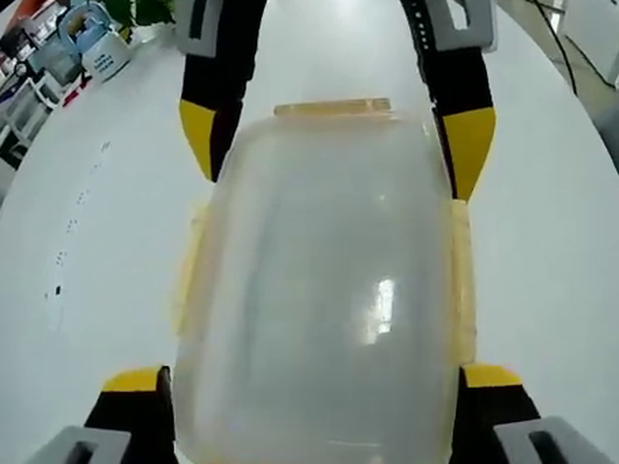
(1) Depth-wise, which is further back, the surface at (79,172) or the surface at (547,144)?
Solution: surface at (79,172)
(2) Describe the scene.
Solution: A translucent, pale container with rounded corners and tan tabs on its sides fills the middle of the view, above a white table. Black and yellow gripper fingers are positioned around it. In the background there are a light blue object with a handle, some green leaves, assorted clutter and a dark cable.
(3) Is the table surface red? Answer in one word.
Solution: No
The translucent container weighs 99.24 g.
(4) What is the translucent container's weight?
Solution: 99.24 g
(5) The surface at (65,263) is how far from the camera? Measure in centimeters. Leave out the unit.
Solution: 24.4
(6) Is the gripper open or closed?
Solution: The gripper is open, with its fingers spread wide apart.
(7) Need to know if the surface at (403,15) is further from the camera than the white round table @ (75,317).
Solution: yes
